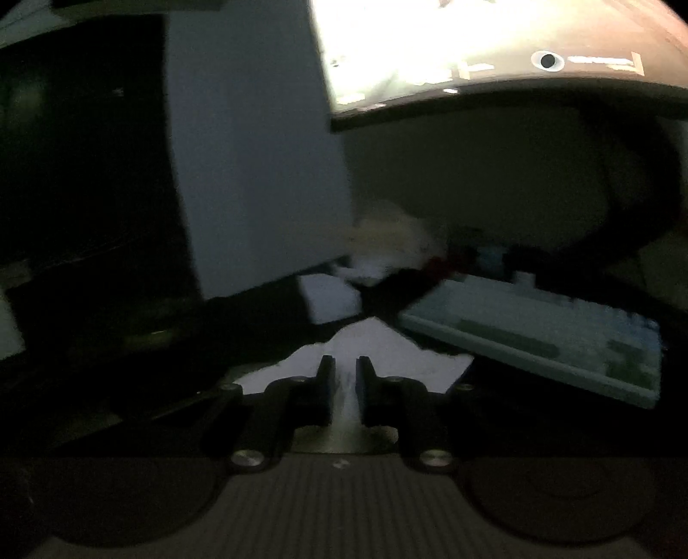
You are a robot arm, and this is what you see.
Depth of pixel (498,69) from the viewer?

Approx. 218 mm

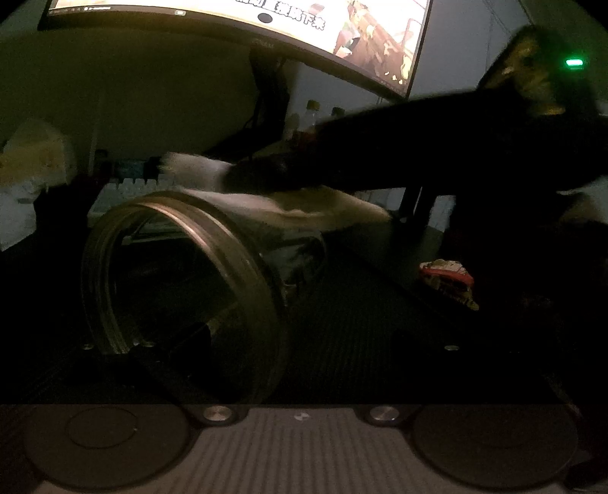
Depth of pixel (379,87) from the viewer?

Approx. 424 mm

